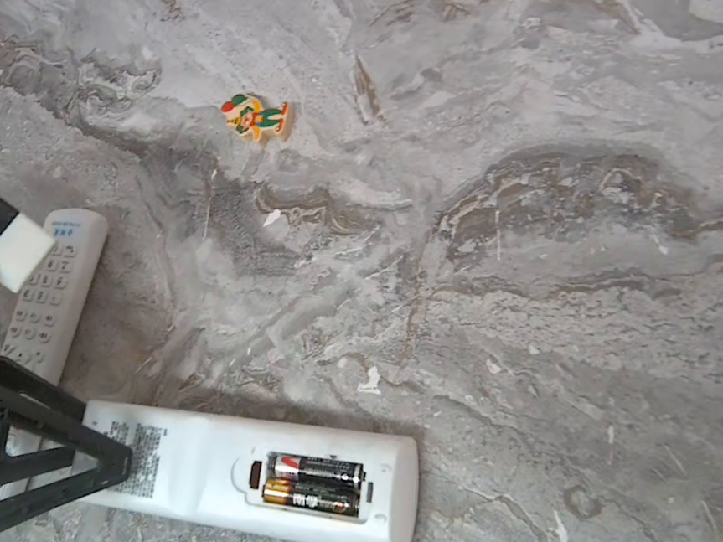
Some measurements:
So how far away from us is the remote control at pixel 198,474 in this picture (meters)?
Around 0.275 meters
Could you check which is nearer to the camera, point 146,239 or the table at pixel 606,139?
The table at pixel 606,139
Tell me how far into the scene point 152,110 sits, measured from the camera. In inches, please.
Around 16.7 inches
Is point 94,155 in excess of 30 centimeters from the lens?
Yes
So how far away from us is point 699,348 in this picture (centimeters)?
Around 23.9 centimeters
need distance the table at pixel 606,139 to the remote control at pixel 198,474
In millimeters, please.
Around 256 millimeters
